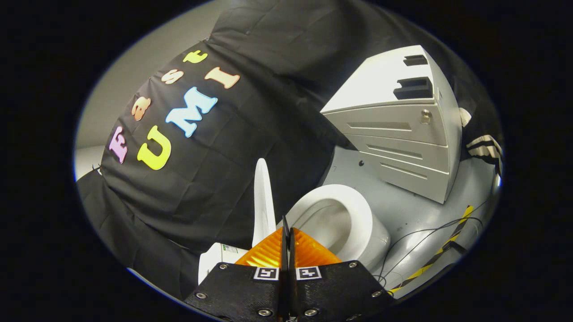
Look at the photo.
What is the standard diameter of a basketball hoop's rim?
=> 18 inches (about 46 cm)
How far off is point 208,201 from the white drawer cabinet seen at 398,129, in inches? Tell me briefly.
=> Best guess: 42.6 in.
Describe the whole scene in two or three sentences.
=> A fisheye view shows a gripper with orange fingers pointing towards a small white toilet with its cover raised. A white cabinet stands on a grey floor to the right, near some cables and striped tape. Black cloth hangs behind, with colourful letters on the left.
In terms of distance to the camera, which is greater: the white drawer cabinet seen at 398,129 or the black cloth wall seen at 268,112? Tell me briefly.
=> I think the black cloth wall.
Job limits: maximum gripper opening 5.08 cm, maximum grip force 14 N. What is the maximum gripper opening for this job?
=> 5.08 cm
What's the 3D distance the black cloth wall seen at 268,112 to point 397,118, in inches? Tell me briefly.
=> roughly 35.9 in
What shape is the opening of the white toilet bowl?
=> Oval
